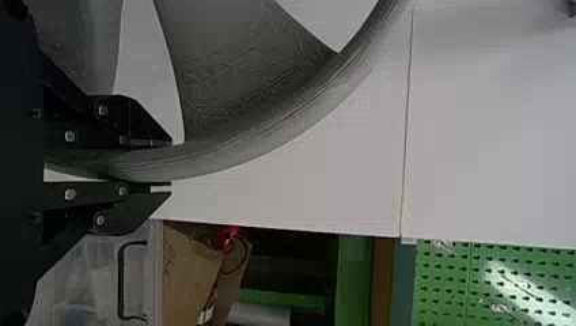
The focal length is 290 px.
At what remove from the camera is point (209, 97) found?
0.461 feet

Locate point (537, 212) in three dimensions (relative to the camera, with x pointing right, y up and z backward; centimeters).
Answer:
(30.2, -5.7, -35.4)

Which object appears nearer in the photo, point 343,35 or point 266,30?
point 266,30

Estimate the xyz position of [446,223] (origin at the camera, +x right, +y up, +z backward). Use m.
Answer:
(0.196, -0.072, -0.364)

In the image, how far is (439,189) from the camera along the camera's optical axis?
36.5cm

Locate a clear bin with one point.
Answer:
[98, 279]

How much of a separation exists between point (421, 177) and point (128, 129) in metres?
0.339

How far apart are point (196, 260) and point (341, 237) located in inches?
16.23

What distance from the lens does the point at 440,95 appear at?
1.190ft

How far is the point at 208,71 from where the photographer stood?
0.142m

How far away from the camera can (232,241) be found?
2.756 ft

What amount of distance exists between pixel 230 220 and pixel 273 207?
0.204ft

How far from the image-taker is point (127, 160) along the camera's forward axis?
0.115 meters

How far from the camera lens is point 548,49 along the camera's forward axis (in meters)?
0.349

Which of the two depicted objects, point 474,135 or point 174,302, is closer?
point 474,135

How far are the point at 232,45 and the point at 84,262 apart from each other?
2.611 feet

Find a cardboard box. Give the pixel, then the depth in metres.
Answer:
(190, 272), 0.735 metres

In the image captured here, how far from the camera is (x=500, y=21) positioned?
0.354 m

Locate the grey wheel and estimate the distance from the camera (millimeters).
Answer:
(272, 132), 118 millimeters

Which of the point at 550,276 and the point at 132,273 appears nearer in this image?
the point at 132,273
